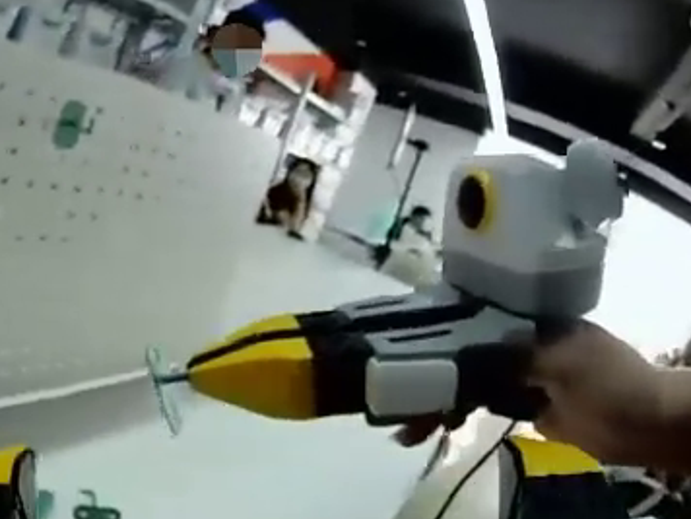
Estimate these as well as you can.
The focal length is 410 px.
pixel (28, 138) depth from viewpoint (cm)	25.8
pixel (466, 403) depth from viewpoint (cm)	14.4
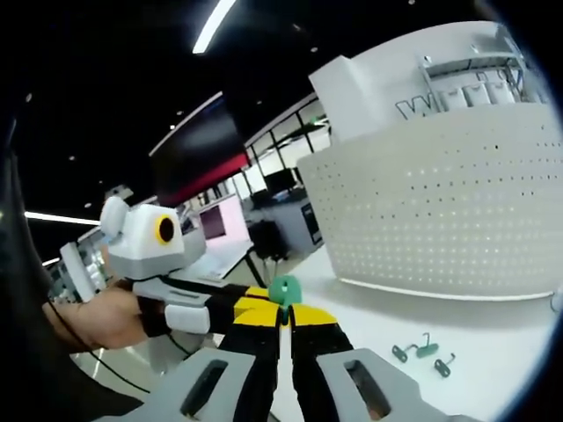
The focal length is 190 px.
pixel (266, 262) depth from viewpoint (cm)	291.0
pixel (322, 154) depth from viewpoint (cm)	39.7
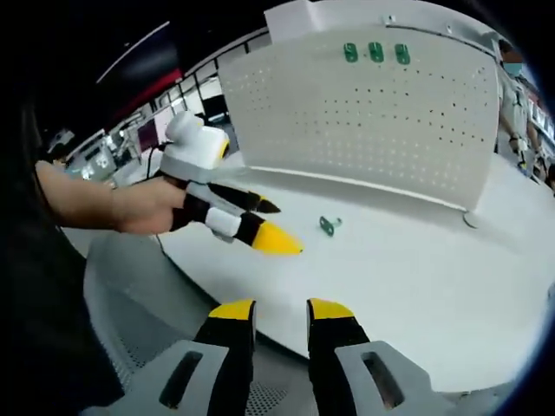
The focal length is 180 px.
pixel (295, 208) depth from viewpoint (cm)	40.3
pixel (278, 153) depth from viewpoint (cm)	51.6
